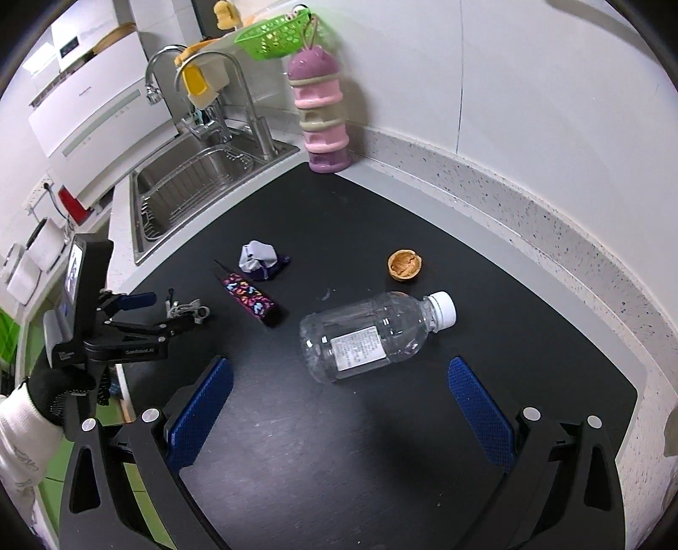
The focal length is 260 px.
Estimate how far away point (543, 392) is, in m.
0.180
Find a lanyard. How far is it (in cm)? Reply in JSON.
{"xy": [186, 308], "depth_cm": 28.2}
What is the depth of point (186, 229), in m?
0.397
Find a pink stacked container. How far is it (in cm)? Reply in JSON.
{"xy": [320, 113], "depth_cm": 31.9}
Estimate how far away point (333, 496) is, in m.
0.167
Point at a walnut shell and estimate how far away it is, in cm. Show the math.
Position in the image: (404, 264)
Opposite edges: (387, 265), (421, 265)
Size in the image = 421 - 387 = 34 px
Actual size ~ 3.6 cm
Depth = focal length * actual size / size in the image = 260 * 3.6 / 34 = 27.5 cm
